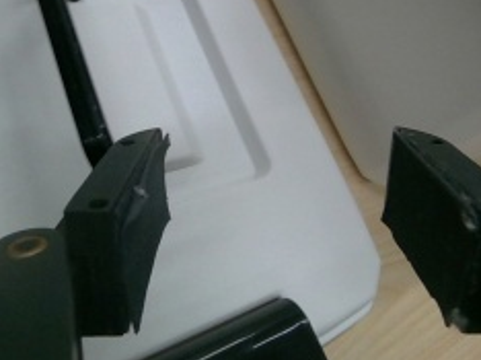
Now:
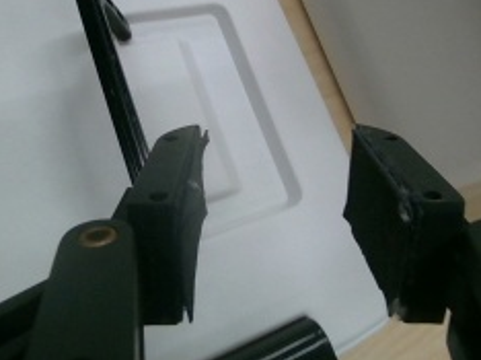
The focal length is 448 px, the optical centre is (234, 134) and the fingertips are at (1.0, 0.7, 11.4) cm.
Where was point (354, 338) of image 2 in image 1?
[340, 321]
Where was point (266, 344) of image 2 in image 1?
[232, 328]
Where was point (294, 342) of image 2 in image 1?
[266, 325]
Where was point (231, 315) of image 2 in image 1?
[191, 295]
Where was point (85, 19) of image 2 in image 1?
out of view
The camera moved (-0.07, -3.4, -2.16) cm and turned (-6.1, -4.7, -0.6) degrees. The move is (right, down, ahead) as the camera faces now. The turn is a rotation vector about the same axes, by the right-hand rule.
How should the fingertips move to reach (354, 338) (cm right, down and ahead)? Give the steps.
Same point in image 1: (340, 321)
Lens distortion: small
With the camera's turn undone = (340, 321) rotated by (6.1, 4.7, 0.6) degrees = (373, 272)
Parallax in y = 272 - 338 = -66 px
Pixels from centre = 272 - 134 = 138 px
Depth = (focal length * move down - pixels from centre * move ahead) / parallax = (448 * (-3.4) - 138 * (-2.16)) / (-66) = (-1523.2 - (-298.08)) / (-66) = -1225.12 / (-66) = 18.6 cm
Right of the camera = (x - centre x) * depth / focal length = (354 - 234) * 18.6 / 448 = 5.0 cm
Down from the camera = (y - centre y) * depth / focal length = (338 - 134) * 18.6 / 448 = 8.5 cm
From the fingertips = (right, down, depth) - fingertips = (5.0, 8.5, 18.6) - (1.0, 0.7, 11.4) = (4.0, 7.8, 7.2) cm
If I closed now, would that point be between the fingertips? no
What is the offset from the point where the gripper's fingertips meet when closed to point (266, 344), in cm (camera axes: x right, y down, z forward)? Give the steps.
Same point in image 1: (232, 328)
Lens distortion: small
With the camera's turn undone = (232, 328) rotated by (6.1, 4.7, 0.6) degrees = (266, 274)
Parallax in y = 274 - 344 = -70 px
Pixels from centre = 274 - 134 = 140 px
Depth = (focal length * move down - pixels from centre * move ahead) / parallax = (448 * (-3.4) - 140 * (-2.16)) / (-70) = (-1523.2 - (-302.4)) / (-70) = -1220.8 / (-70) = 17.4 cm
Right of the camera = (x - centre x) * depth / focal length = (266 - 234) * 17.4 / 448 = 1.2 cm
Down from the camera = (y - centre y) * depth / focal length = (344 - 134) * 17.4 / 448 = 8.2 cm
From the fingertips = (right, down, depth) - fingertips = (1.2, 8.2, 17.4) - (1.0, 0.7, 11.4) = (0.2, 7.5, 6.0) cm
If I closed now, would that point be between the fingertips? no
